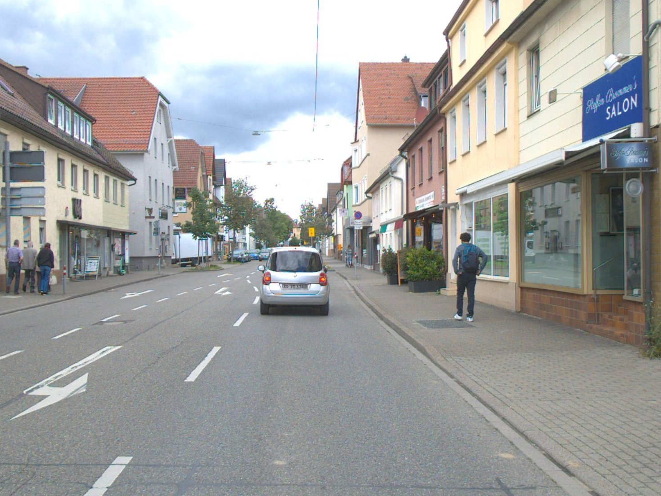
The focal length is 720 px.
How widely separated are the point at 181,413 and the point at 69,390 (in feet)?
5.58

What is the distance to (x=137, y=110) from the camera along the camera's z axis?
53.0m

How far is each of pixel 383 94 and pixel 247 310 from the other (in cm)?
3895

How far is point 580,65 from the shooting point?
1265 cm

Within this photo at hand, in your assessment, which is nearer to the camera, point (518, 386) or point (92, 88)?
point (518, 386)

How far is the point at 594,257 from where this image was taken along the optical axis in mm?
14201

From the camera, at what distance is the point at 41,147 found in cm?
2937

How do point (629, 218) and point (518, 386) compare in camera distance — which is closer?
point (518, 386)

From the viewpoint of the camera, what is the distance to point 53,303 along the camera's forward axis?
22.1 m

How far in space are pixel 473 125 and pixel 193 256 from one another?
1978 inches

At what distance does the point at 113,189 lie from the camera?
137 feet

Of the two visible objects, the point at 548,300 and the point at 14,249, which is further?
the point at 14,249

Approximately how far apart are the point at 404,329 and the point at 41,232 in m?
20.9

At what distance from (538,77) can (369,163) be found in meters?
37.3

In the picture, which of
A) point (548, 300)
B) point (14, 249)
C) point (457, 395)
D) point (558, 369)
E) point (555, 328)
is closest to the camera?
point (457, 395)

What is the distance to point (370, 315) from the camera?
17788mm

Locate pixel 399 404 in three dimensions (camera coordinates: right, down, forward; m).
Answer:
(0.70, 1.50, 7.31)

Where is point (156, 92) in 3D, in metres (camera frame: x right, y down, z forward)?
(-13.20, -11.29, 54.72)

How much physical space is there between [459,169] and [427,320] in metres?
7.58

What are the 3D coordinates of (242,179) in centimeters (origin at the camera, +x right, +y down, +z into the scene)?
(-966, -716, 7901)

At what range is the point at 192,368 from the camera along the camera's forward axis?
9.19m

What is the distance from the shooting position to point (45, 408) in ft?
22.2

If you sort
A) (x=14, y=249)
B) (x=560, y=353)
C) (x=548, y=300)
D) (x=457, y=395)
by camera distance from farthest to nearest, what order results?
(x=14, y=249)
(x=548, y=300)
(x=560, y=353)
(x=457, y=395)
